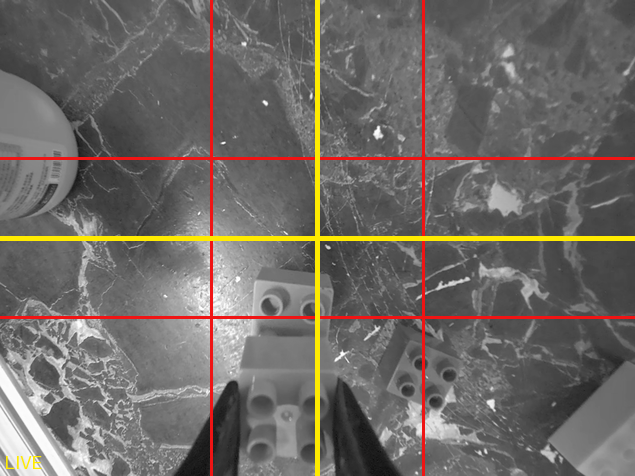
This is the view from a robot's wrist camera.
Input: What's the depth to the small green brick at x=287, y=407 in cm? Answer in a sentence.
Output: The z-distance from the camera to the small green brick at x=287, y=407 is 8.5 cm.
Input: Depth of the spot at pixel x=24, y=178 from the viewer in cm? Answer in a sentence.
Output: The depth at the spot at pixel x=24, y=178 is 11.1 cm.
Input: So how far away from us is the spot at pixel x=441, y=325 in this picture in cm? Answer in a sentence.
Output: Judging by eye, the spot at pixel x=441, y=325 is 17.3 cm from the camera.
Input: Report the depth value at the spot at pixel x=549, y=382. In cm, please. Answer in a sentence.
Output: Judging by eye, the spot at pixel x=549, y=382 is 18.2 cm from the camera.
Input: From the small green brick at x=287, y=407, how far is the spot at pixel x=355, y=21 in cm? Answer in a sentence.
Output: Measured in 3D, the distance from the small green brick at x=287, y=407 to the spot at pixel x=355, y=21 is 17.0 cm.
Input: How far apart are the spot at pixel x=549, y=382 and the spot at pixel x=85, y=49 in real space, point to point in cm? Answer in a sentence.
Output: The spot at pixel x=85, y=49 lies at a distance from the spot at pixel x=549, y=382 of about 33.1 cm.
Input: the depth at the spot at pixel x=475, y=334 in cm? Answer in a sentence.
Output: The camera is separated from the spot at pixel x=475, y=334 by 17.5 cm.
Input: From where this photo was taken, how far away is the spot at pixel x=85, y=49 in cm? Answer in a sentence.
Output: Along the camera's viewing axis, the spot at pixel x=85, y=49 is 13.7 cm out.
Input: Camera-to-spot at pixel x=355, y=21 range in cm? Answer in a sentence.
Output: The camera's distance to the spot at pixel x=355, y=21 comes out to 14.5 cm.
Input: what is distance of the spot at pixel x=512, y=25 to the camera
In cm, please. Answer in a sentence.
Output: In this image, the depth of the spot at pixel x=512, y=25 is roughly 15.0 cm.
